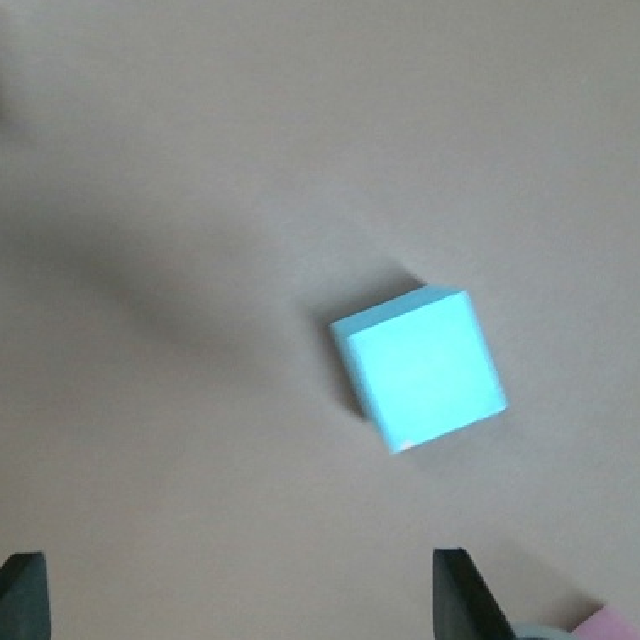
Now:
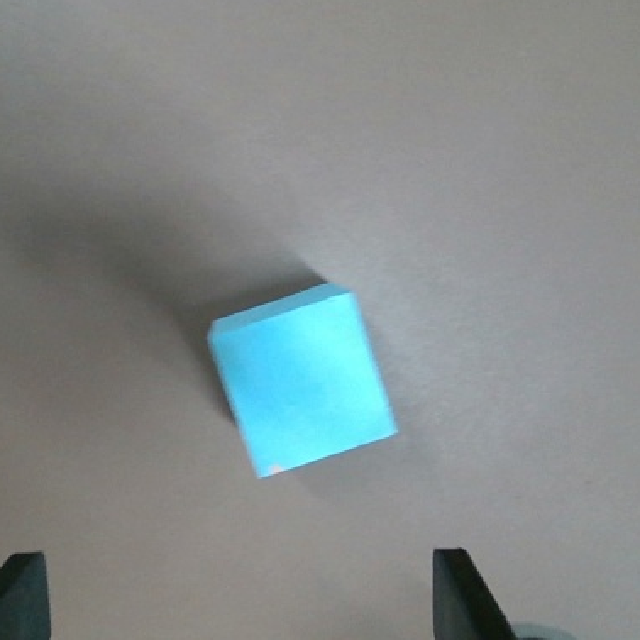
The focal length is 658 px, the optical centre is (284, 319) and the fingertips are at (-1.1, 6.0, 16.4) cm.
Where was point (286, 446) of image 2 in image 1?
[416, 423]
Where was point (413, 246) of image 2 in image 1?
[498, 248]
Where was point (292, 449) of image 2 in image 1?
[421, 426]
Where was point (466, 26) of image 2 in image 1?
[533, 58]
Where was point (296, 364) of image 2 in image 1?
[420, 354]
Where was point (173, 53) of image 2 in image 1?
[286, 94]
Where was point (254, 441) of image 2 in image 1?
[388, 421]
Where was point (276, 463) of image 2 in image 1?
[408, 438]
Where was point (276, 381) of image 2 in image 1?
[404, 369]
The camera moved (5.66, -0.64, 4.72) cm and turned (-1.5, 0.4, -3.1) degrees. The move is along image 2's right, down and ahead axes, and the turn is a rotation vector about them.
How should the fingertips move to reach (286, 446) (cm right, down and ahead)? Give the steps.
Same point in image 1: (416, 423)
Lens distortion: small
Corrected for the turn = (416, 423) rotated by (1.5, -0.4, 3.1) degrees = (405, 412)
Shift in x = 405 - 286 = 119 px
Pixels from centre = 405 - 284 = 121 px
Depth = (focal length * move right - pixels from centre * move ahead) / shift = (658 * 5.66 - 121 * 4.72) / 119 = (3724.28 - 571.12) / 119 = 3153.16 / 119 = 26.5 cm
Right of the camera = (x - centre x) * depth / focal length = (286 - 284) * 26.5 / 658 = 0.1 cm
Down from the camera = (y - centre y) * depth / focal length = (446 - 319) * 26.5 / 658 = 5.1 cm
Offset = (right, down, depth) - fingertips = (0.1, 5.1, 26.5) - (-1.1, 6.0, 16.4) = (1.2, -0.9, 10.1) cm
Would the fingertips close on that exact spot? no
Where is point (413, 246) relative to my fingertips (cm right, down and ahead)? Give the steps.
Same point in image 1: (498, 248)
Lens distortion: small
Corrected for the turn = (498, 248) rotated by (1.5, -0.4, 3.1) degrees = (498, 242)
Shift in x = 498 - 413 = 85 px
Pixels from centre = 498 - 284 = 214 px
Depth = (focal length * move right - pixels from centre * move ahead) / shift = (658 * 5.66 - 214 * 4.72) / 85 = (3724.28 - 1010.08) / 85 = 2714.2 / 85 = 31.9 cm
Right of the camera = (x - centre x) * depth / focal length = (413 - 284) * 31.9 / 658 = 6.3 cm
Down from the camera = (y - centre y) * depth / focal length = (246 - 319) * 31.9 / 658 = -3.5 cm
Offset = (right, down, depth) - fingertips = (6.3, -3.5, 31.9) - (-1.1, 6.0, 16.4) = (7.4, -9.5, 15.5) cm
Would the fingertips close on that exact spot? no
